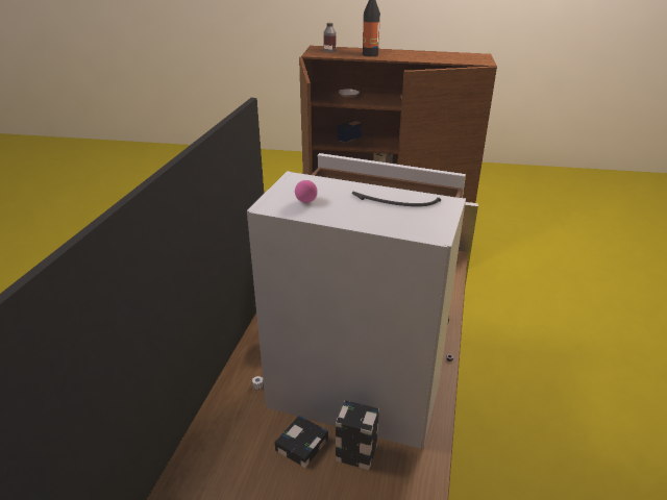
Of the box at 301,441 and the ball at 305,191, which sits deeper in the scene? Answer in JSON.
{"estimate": "box"}
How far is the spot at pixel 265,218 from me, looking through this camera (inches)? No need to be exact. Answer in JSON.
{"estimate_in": 39}
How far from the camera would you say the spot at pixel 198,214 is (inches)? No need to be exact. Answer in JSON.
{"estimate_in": 58}
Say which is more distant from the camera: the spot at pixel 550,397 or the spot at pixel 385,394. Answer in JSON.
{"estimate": "spot at pixel 550,397"}
